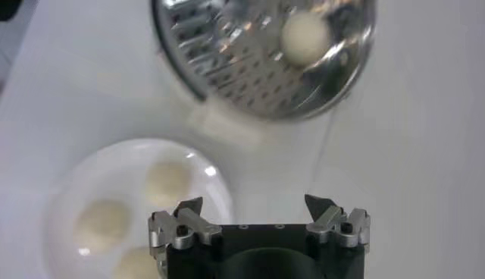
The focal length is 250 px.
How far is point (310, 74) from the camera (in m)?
0.370
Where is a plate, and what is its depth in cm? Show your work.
Location: (91, 174)
Edges: (48, 208), (230, 208)
Apparent size = 230 - 48 = 182 px
Physical size: about 30.2 cm
Distance from the camera = focal length * physical size / apparent size = 250 * 30.2 / 182 = 41.5 cm
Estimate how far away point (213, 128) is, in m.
0.492
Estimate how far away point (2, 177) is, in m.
0.371
